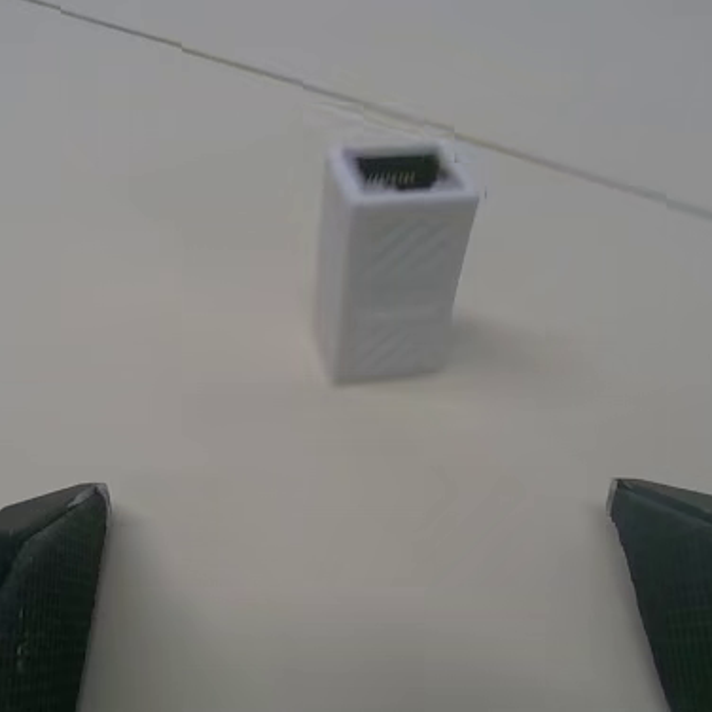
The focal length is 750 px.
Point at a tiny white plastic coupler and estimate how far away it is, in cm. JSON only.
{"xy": [392, 260], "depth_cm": 10.1}
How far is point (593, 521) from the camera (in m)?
0.103
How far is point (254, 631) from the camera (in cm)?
9.2
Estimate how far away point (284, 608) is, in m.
0.094
